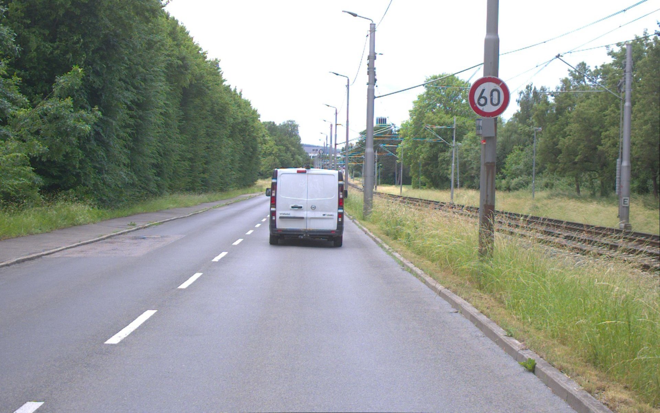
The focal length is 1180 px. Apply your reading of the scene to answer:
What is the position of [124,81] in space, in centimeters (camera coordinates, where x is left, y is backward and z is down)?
(825, -4776, -486)

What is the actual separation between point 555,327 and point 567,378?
126 inches

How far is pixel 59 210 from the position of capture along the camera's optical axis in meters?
35.8

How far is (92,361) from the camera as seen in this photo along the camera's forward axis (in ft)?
33.0

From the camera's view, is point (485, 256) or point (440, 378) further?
point (485, 256)

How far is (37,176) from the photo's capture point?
3753cm

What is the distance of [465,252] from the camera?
1966 centimetres

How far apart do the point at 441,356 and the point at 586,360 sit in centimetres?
143

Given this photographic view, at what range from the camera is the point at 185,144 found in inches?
2822

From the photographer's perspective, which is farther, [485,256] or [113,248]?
[113,248]

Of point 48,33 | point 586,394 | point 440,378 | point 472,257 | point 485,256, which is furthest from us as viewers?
point 48,33

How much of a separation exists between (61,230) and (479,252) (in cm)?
1935

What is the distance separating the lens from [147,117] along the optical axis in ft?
182

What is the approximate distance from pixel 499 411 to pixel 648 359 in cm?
145

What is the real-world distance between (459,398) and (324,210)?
1981cm

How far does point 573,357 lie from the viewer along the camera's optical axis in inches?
398

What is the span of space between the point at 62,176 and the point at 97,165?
5.82 ft

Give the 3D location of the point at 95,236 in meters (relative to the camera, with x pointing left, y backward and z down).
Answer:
(6.28, -31.82, 0.92)

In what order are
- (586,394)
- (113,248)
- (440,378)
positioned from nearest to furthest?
(586,394), (440,378), (113,248)

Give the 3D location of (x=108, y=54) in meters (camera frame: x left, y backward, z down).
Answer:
(8.64, -46.48, -5.80)

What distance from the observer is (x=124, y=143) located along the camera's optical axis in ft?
163

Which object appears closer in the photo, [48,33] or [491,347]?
[491,347]

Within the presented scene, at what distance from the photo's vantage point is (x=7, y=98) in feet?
102
